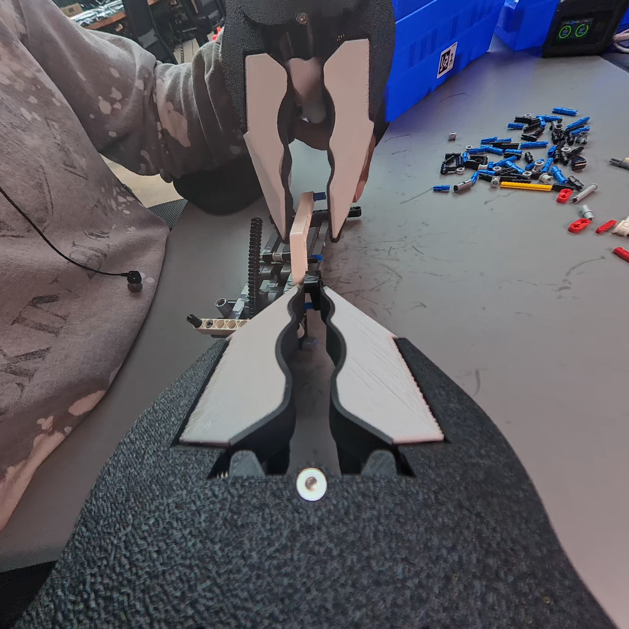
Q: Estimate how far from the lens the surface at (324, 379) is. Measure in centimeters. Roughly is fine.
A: 19
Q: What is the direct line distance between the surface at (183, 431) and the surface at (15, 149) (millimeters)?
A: 298
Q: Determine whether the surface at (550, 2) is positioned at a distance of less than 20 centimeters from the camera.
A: No.
